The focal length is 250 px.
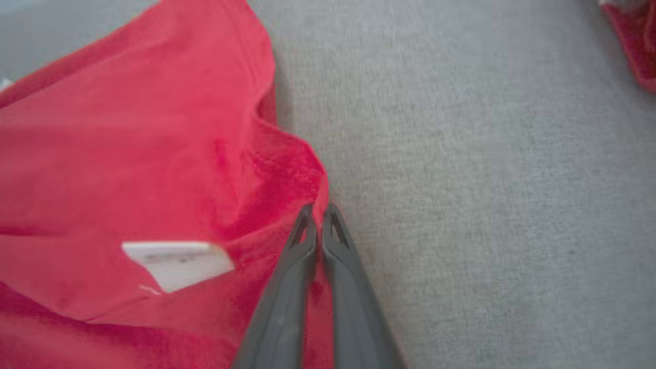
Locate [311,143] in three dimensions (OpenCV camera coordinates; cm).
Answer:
(-0.9, -3.3, 13.8)

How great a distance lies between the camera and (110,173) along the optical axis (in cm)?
14.3

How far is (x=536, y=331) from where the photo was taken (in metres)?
0.107

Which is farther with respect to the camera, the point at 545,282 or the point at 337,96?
the point at 337,96

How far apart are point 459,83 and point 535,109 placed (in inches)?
1.67

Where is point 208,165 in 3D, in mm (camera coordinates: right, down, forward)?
(-67, -21, 140)

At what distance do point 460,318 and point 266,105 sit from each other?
0.149 metres

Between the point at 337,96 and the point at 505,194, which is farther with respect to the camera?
the point at 337,96

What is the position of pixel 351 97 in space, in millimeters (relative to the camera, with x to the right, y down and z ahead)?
(14, -61, 145)

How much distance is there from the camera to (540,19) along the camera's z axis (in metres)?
0.154

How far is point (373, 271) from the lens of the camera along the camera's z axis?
11.9cm

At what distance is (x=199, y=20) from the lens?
17.5 centimetres

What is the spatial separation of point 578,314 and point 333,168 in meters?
0.132

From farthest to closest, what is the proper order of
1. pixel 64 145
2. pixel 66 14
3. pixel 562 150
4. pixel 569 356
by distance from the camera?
pixel 66 14, pixel 64 145, pixel 562 150, pixel 569 356

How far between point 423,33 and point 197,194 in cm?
16.8

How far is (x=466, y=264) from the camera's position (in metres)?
0.116

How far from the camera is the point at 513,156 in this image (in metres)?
0.127

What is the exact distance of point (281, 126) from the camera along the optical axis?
14.3 centimetres

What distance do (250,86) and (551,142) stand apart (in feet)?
0.560

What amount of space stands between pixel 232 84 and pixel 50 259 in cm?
14.1

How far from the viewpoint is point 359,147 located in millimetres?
135

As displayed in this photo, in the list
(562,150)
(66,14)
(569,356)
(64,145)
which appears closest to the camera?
(569,356)
